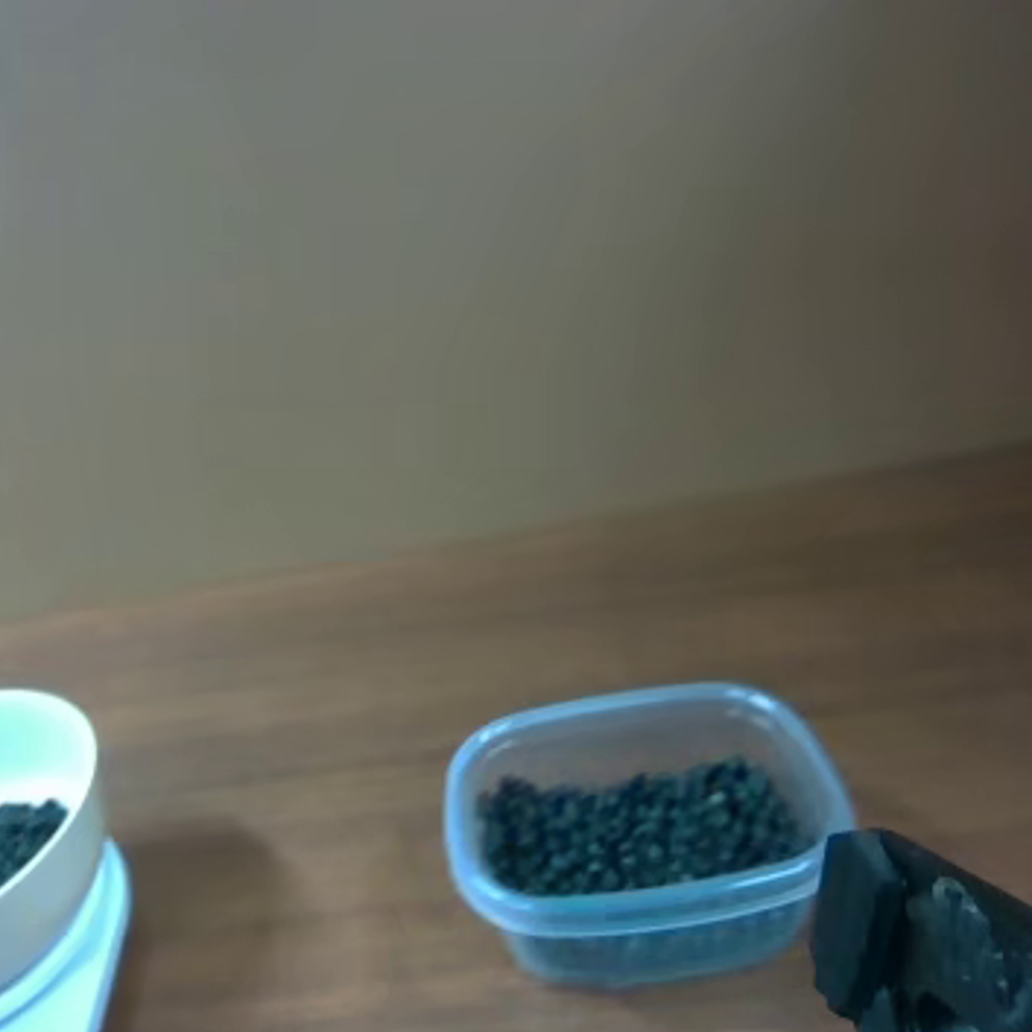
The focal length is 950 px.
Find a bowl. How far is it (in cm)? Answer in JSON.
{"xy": [703, 925], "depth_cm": 35.0}
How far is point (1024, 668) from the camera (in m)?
0.512
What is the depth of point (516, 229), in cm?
62.6
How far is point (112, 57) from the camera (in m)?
0.574
